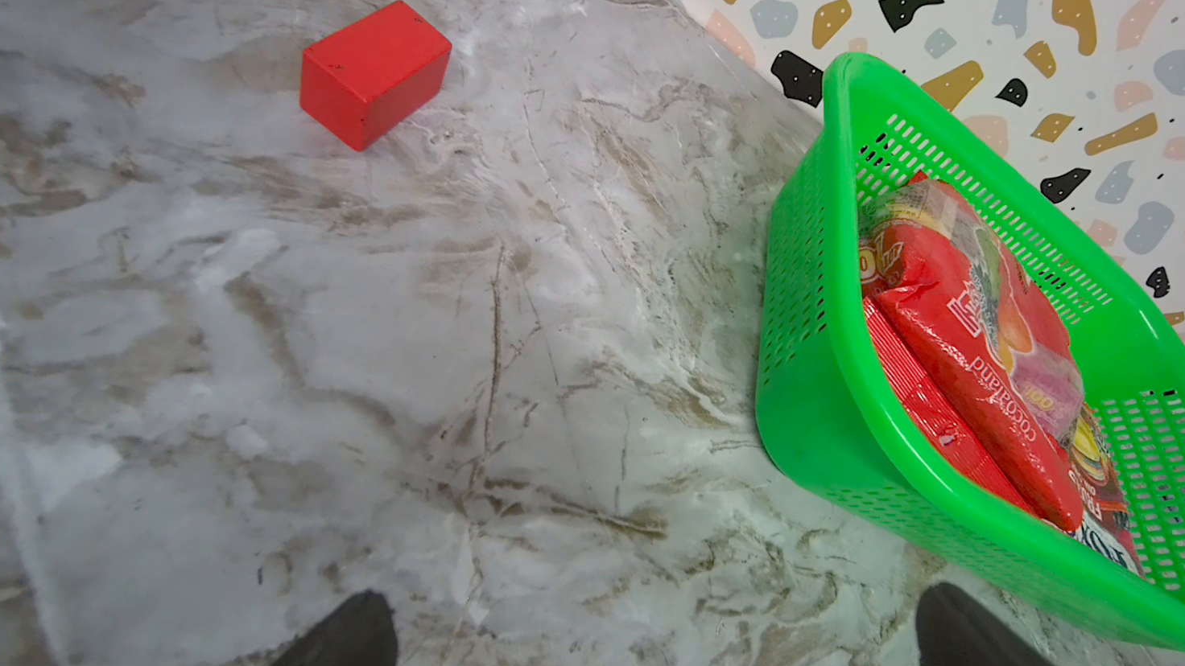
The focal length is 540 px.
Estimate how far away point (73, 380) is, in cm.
14.9
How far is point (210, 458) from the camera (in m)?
0.157
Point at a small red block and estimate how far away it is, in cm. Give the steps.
Position in the image: (373, 74)
Edges: (311, 117), (433, 26)
Span in pixels = sqrt((433 - 311)^2 + (117 - 26)^2) = 152 px
True span: about 6.3 cm
Distance from the camera = focal length * true span / span in pixels = 540 * 6.3 / 152 = 22.4 cm
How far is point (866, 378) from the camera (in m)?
0.182
